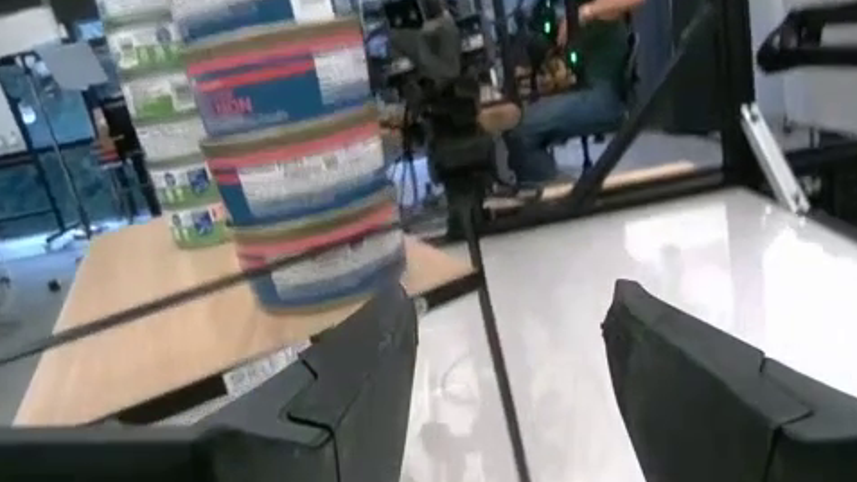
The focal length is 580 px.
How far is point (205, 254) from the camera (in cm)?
38.6
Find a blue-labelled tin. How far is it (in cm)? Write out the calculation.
Position in the image: (279, 80)
Endpoints: (195, 95), (365, 61)
Apparent size = sqrt((365 - 195)^2 + (95 - 61)^2) = 173 px
True size: about 7.4 cm
Distance = focal length * true size / apparent size = 580 * 7.4 / 173 = 24.8 cm
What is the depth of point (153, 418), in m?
0.22
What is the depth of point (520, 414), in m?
0.40
